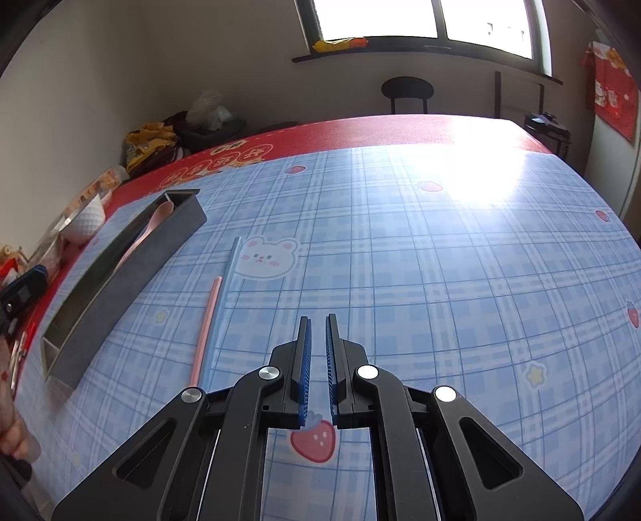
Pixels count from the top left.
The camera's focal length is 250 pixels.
Relative to the camera, is the metal tray at (132, 281) nearer than the point at (501, 309)?
[A] Yes
[B] No
Answer:
B
Could you estimate how far the point at (307, 458) is from the camera?
[A] 3.9 inches
[B] 6.7 inches
Answer:
A
Of the point at (342, 149) and the point at (299, 191), which sits deeper in the scene?
[A] the point at (299, 191)
[B] the point at (342, 149)
Answer:
B
Is the point at (414, 148) or the point at (186, 253) the nearer one?
[A] the point at (186, 253)
[B] the point at (414, 148)
Answer:
A
